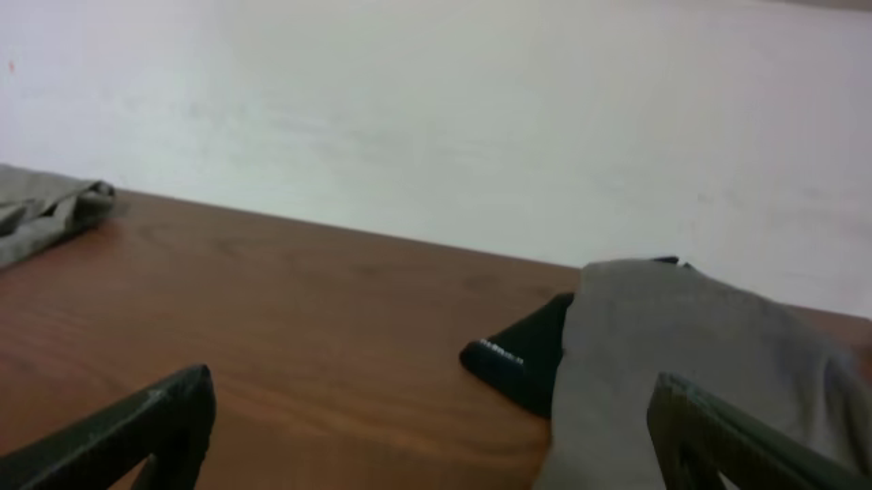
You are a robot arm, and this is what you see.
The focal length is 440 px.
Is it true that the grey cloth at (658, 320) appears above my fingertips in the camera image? Yes.
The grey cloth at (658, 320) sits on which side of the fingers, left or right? From what I can see, right.
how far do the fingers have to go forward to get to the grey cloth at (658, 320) 30.1 cm in the pointing direction.
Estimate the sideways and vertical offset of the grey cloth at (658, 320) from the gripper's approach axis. Go 22.7 cm to the right and 18.4 cm down.
